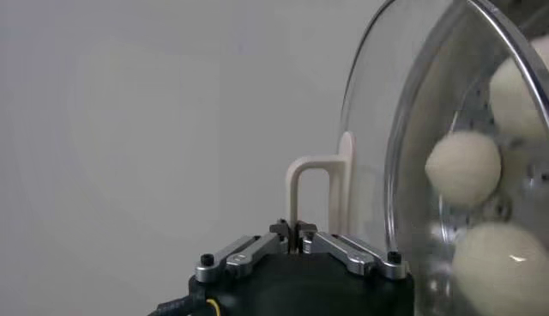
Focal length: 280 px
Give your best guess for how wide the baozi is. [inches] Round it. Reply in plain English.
Just about 3 inches.
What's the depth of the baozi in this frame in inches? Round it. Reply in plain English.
About 11 inches from the camera.
